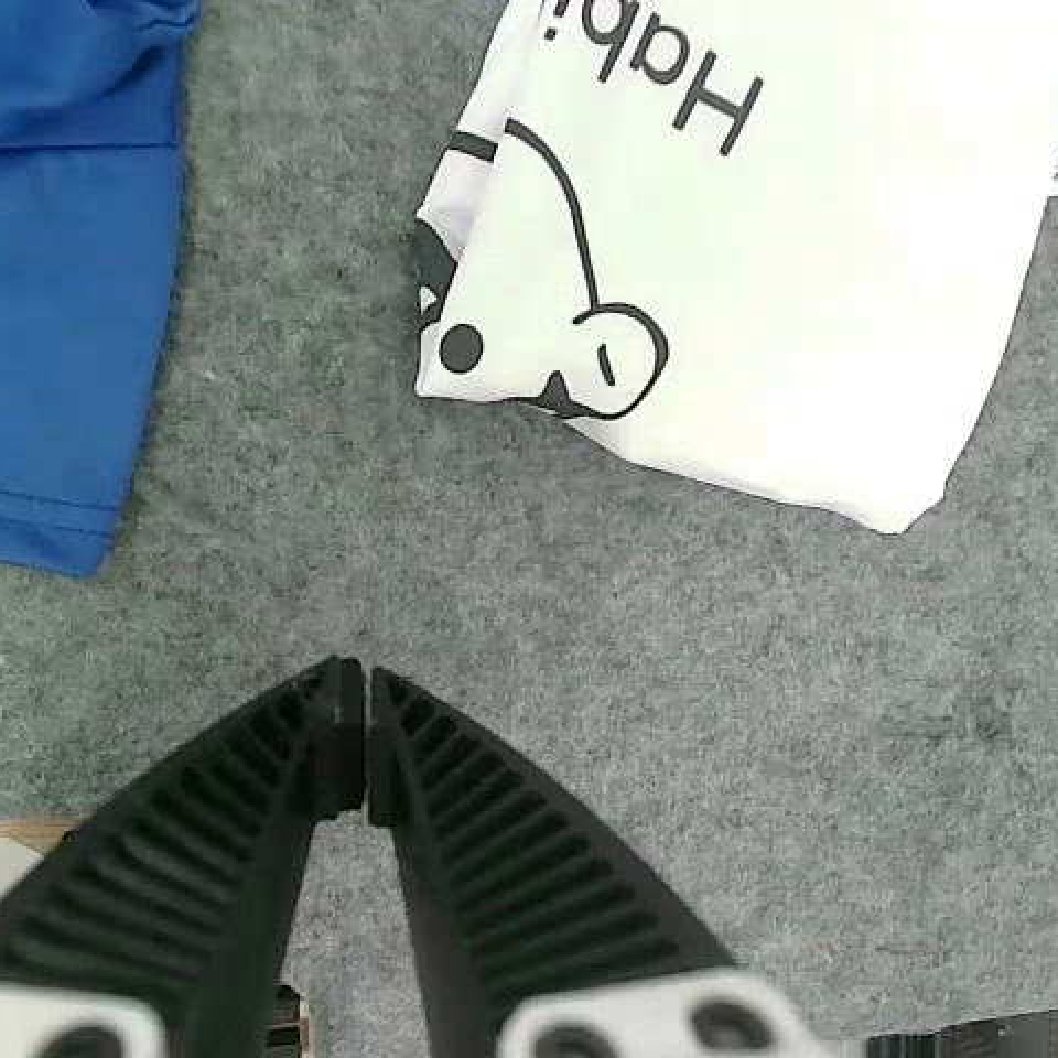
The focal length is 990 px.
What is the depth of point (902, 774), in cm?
29.9
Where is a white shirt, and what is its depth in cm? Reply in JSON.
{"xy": [765, 287], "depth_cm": 23.3}
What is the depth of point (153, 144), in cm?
22.0
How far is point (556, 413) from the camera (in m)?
0.237
